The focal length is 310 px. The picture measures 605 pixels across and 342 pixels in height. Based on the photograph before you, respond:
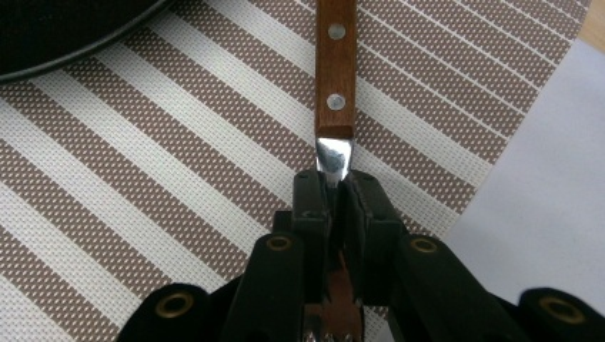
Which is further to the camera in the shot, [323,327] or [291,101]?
[291,101]

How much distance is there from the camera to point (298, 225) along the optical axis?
0.234ft

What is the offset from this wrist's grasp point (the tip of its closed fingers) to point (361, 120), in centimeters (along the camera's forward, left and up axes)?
(0.9, -1.4, 2.6)

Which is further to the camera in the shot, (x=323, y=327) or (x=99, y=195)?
(x=99, y=195)

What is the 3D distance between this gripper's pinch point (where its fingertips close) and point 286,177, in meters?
0.016

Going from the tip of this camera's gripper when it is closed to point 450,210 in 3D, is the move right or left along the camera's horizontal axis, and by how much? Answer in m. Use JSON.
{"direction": "right", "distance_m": 0.046}

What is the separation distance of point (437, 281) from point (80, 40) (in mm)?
127

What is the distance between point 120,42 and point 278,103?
72 millimetres

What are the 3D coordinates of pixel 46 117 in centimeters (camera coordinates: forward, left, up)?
(12.1, 10.1, 2.1)

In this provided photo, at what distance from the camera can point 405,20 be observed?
13.0 centimetres

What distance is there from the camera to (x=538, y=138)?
0.119m

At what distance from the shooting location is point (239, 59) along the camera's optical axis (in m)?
0.126

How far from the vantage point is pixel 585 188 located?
11.5cm

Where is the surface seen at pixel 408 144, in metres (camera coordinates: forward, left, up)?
(0.119, -0.041, 0.010)

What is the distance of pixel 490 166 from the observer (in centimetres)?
11.7

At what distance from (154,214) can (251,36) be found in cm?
8.1

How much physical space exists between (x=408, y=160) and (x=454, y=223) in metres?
0.028

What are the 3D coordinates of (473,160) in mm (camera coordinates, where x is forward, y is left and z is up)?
(118, -65, 4)

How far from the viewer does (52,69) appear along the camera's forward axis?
100 mm

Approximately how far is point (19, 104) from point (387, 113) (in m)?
0.145

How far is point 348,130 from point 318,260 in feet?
0.122

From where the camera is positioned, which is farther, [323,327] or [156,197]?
[156,197]

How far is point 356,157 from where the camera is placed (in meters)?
0.117

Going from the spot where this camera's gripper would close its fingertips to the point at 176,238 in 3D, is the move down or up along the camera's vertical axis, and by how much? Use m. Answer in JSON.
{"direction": "down", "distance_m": 0.018}

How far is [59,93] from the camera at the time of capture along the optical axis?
0.404ft
